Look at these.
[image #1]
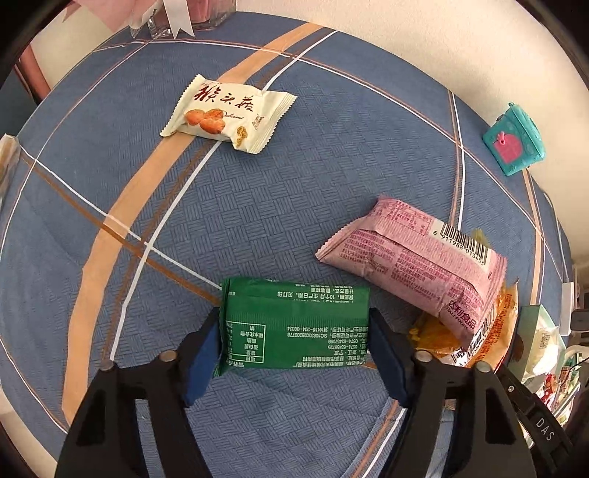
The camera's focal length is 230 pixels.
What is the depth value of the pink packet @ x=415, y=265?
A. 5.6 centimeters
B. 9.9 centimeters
B
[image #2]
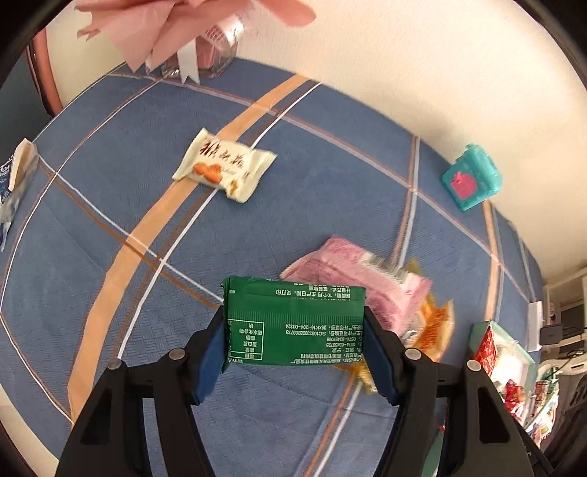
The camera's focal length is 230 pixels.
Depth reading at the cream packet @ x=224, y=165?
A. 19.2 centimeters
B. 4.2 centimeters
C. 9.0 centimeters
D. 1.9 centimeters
A
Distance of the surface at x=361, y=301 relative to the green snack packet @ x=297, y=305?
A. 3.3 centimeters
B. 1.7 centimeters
A
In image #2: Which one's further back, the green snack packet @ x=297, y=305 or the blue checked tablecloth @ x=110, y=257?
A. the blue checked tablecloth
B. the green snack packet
A
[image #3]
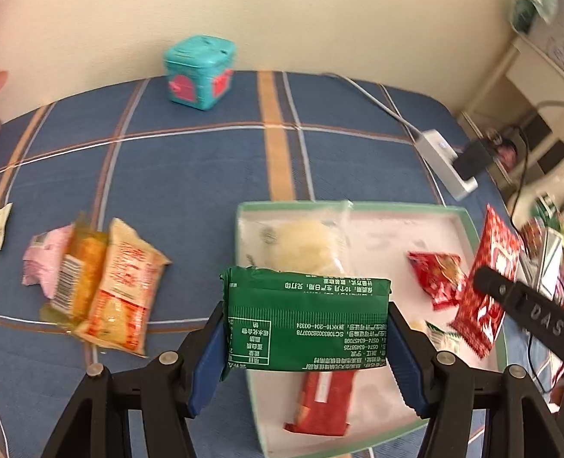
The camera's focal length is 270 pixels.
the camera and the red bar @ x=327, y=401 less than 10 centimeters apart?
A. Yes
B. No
B
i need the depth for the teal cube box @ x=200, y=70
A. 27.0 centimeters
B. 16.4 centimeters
A
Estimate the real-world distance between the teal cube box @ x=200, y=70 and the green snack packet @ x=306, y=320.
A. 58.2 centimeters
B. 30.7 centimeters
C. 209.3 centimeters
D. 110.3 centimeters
B
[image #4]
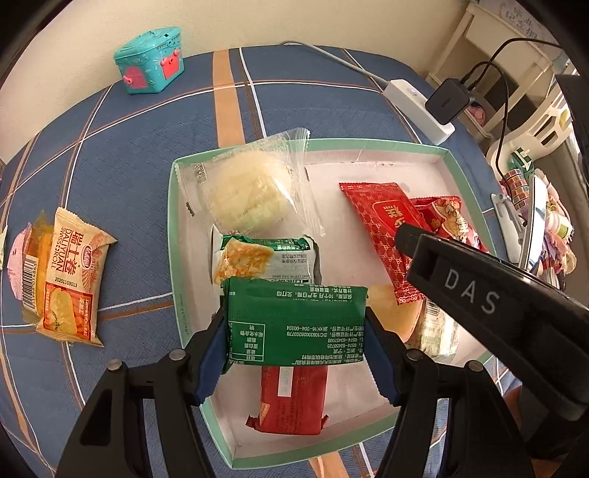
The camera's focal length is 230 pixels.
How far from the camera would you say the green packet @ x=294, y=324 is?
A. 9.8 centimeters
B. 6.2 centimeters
A
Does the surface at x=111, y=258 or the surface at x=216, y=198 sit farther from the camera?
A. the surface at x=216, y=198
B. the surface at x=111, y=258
B
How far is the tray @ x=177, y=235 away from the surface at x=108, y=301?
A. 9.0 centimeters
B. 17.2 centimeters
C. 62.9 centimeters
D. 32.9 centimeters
A
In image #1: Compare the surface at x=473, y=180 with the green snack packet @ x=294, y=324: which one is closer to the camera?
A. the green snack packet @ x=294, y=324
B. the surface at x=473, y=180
A
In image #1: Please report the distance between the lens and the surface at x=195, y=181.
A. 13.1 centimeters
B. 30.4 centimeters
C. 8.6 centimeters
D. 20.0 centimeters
A
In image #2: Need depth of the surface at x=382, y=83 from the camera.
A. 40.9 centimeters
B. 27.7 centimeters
B
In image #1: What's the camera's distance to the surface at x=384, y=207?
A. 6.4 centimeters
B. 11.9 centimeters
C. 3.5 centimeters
B
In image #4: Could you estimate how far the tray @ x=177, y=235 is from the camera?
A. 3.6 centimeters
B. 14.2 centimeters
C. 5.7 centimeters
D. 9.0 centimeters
B
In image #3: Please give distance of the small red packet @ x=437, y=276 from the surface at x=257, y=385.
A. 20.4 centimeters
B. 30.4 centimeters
A
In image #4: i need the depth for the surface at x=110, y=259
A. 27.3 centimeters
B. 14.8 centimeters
B
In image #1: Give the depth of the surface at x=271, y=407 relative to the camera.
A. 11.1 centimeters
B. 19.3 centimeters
A
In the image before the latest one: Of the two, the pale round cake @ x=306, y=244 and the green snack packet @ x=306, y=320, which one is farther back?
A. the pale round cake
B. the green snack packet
A
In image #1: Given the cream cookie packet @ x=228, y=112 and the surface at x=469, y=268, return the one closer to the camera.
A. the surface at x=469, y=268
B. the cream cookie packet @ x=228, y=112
A
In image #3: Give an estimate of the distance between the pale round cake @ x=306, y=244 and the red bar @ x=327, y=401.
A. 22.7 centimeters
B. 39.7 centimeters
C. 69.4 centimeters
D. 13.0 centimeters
D
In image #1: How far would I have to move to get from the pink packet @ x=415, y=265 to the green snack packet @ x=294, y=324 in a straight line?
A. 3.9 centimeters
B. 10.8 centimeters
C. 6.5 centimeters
C
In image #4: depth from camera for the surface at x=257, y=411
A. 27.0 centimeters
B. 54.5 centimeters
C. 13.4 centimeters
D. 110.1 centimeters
C
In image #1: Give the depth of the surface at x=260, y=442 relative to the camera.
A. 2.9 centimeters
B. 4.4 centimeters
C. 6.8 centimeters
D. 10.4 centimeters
D
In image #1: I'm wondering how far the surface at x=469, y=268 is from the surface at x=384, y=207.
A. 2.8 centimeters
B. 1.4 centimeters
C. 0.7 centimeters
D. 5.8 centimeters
D
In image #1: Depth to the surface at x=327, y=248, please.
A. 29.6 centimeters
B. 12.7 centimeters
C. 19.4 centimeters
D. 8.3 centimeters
B
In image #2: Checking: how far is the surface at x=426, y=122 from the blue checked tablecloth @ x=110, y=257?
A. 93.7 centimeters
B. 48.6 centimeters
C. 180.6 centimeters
B
